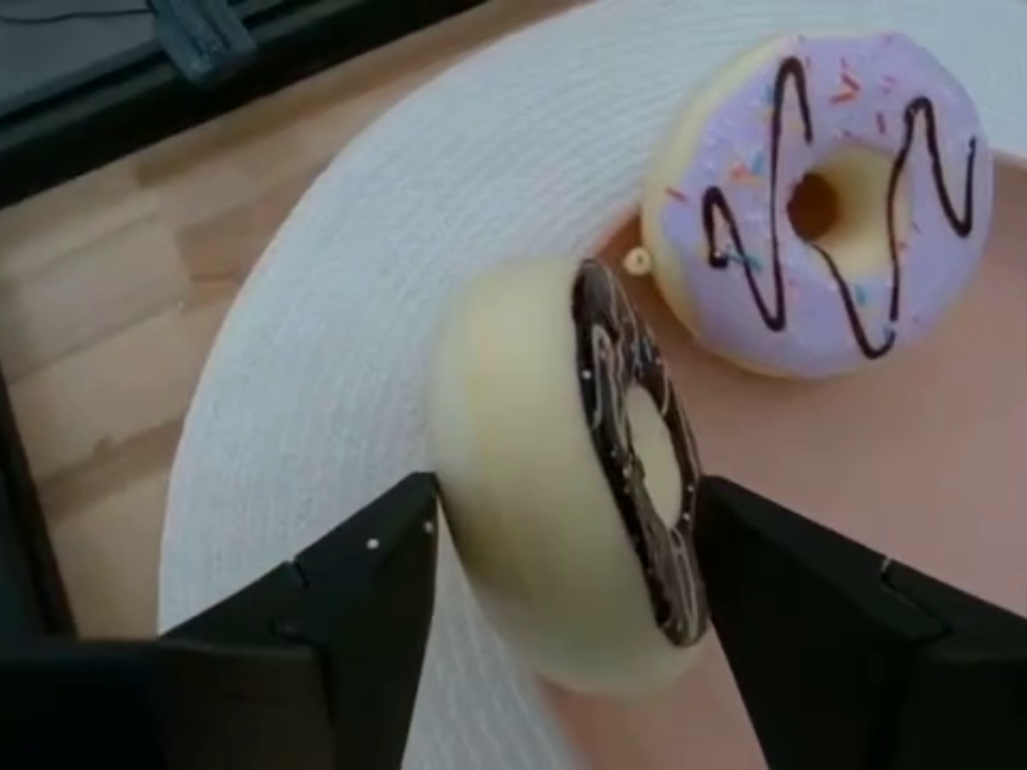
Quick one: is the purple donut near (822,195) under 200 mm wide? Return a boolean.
True
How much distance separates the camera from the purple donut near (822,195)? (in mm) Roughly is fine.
164 mm.
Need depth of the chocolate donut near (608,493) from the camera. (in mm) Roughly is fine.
93 mm.
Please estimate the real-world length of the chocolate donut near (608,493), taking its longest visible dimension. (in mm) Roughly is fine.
68 mm.
